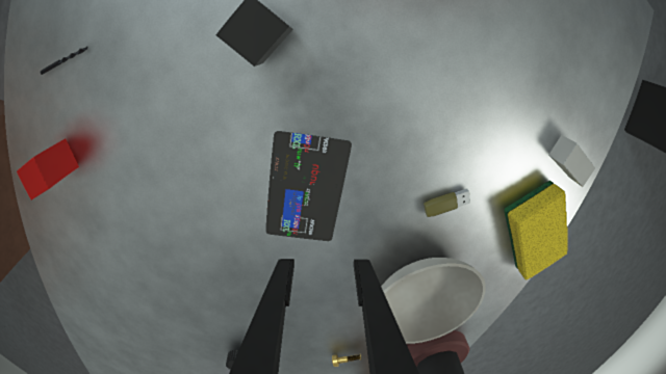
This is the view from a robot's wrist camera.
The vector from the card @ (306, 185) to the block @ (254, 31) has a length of 11.4 cm.
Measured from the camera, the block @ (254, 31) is 14.2 cm away.
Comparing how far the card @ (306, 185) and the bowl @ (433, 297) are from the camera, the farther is the bowl.
